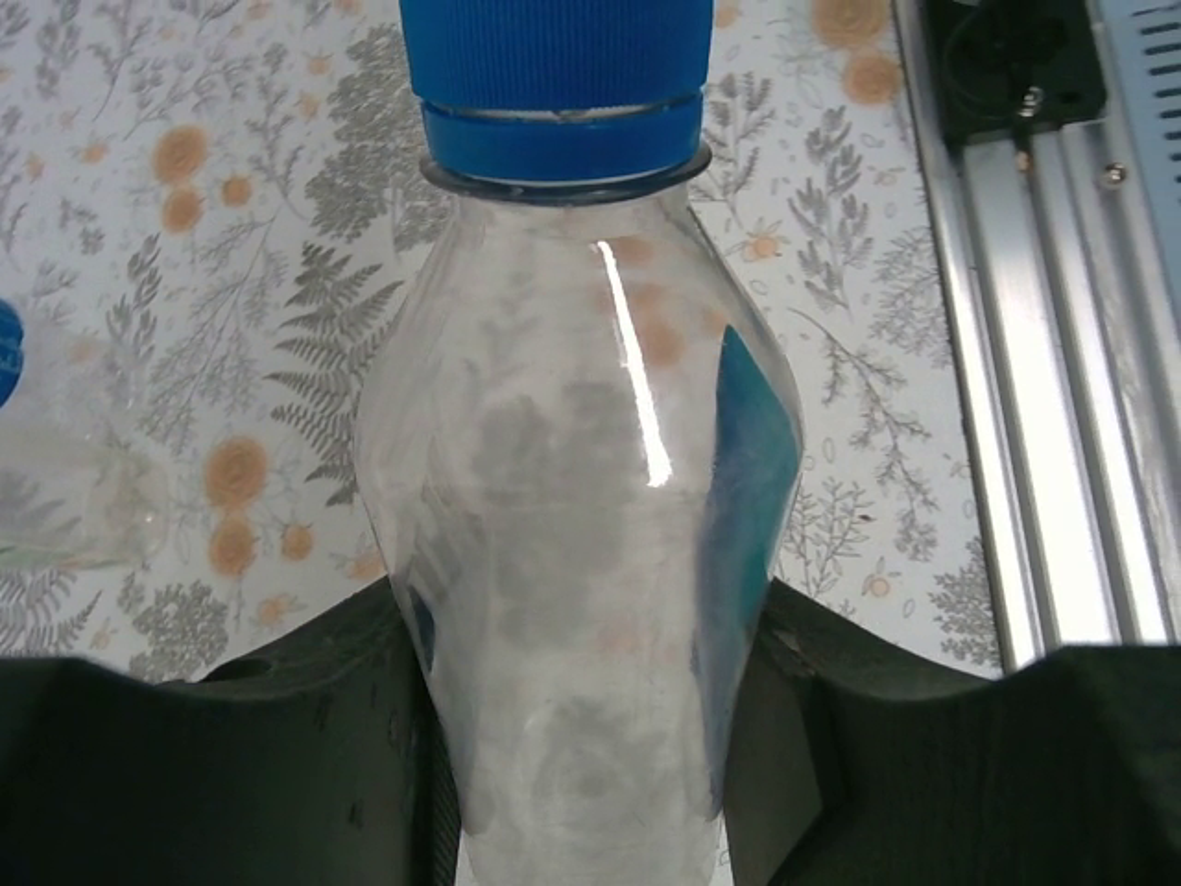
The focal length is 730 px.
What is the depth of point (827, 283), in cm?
34.8
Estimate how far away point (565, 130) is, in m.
0.064
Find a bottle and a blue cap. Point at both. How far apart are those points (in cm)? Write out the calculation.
Bottle: pixel (580, 442), depth: about 7.4 cm
Blue cap: pixel (489, 59), depth: about 6.2 cm
Offset across the image: about 3.4 cm
Depth offset = 7.4 - 6.2 = 1.2 cm
Total distance = sqrt(offset across the image^2 + depth offset^2) = sqrt(3.4^2 + 1.2^2) = 3.6 cm
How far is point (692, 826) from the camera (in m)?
0.109
